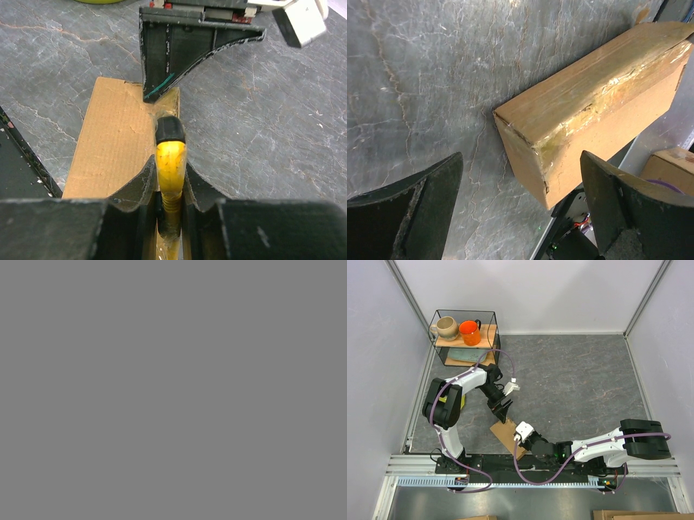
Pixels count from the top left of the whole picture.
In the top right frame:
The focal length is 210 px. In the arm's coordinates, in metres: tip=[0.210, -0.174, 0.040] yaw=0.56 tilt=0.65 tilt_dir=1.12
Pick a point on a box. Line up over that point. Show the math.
Box: pixel (591, 103)
Going straight down, the gripper lands at: (521, 157)
Error right in the image ~ 0.048 m
Error up in the image ~ 0.035 m
Image right, in the arm's axes = (cos(yaw), sin(yaw)) = (cos(0.56), sin(0.56)) = (0.847, 0.531)
Image up, in the arm's axes = (-sin(yaw), cos(yaw)) = (-0.531, 0.847)
Move = error right * image right + error up * image up = 0.048 * (0.847, 0.531) + 0.035 * (-0.531, 0.847) = (0.022, 0.055) m
New position = tip + move = (0.210, -0.174) + (0.022, 0.055) = (0.232, -0.119) m
Distance to move = sqrt(0.022**2 + 0.055**2) = 0.059 m
Already lined up (within 0.02 m)? 0.059 >= 0.02, so no
